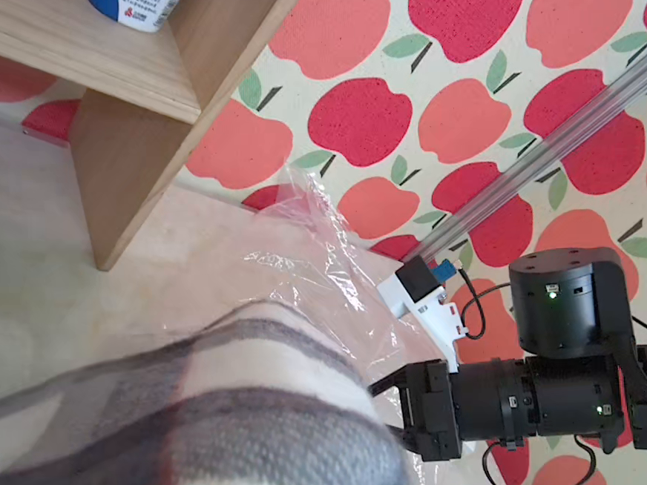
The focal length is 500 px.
What's the as-the-crow-flies distance from pixel (558, 115) to pixel (588, 5)?
Options: 4.8 inches | 7.5 inches | 1.9 inches | 3.0 inches
7.5 inches
Tell me how far it is between pixel (183, 154) and pixel (384, 153).
Options: 19.2 inches | 10.6 inches
19.2 inches
Pixel (94, 190) farther than pixel (211, 20) by?
Options: 6.7 inches | 4.6 inches
4.6 inches
please estimate depth for pixel (622, 313)
Options: 12.8 inches | 1.3 inches | 6.0 inches | 2.8 inches
12.8 inches
What's the depth to pixel (588, 5)?
Options: 150.4 inches | 31.2 inches | 68.5 inches
31.2 inches
